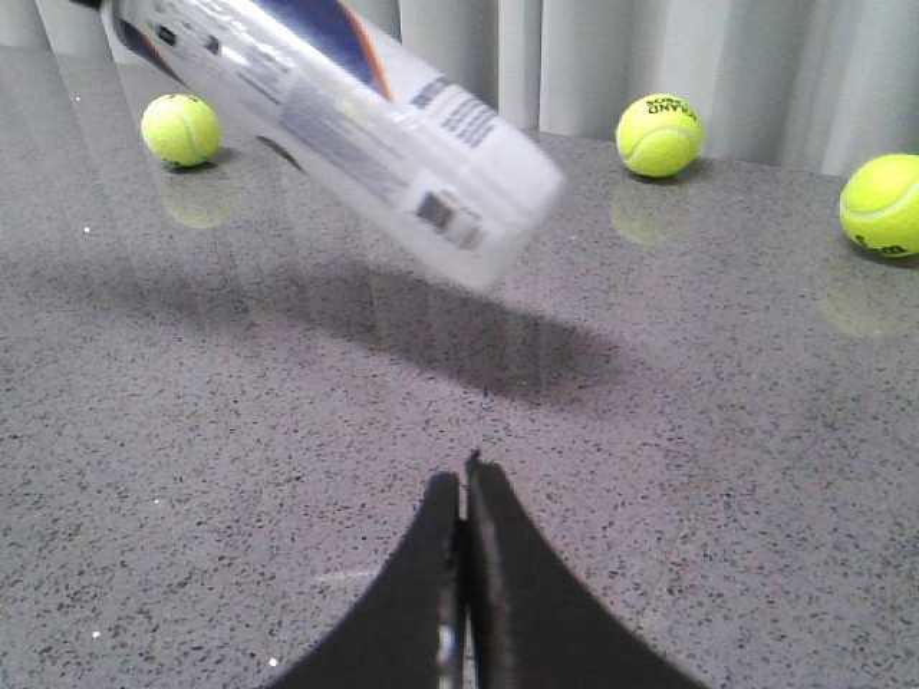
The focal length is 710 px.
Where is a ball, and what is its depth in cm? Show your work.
Pixel: (658, 129)
Edges: (629, 106), (687, 164)
Size in the image = √((687 - 629)² + (164 - 106)²) = 82 px
Physical size ≈ 6.8 cm
Depth = focal length · physical size / size in the image = 710 · 6.8 / 82 = 58.9 cm
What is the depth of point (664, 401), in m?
0.37
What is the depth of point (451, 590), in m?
0.08
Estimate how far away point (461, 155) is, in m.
0.28
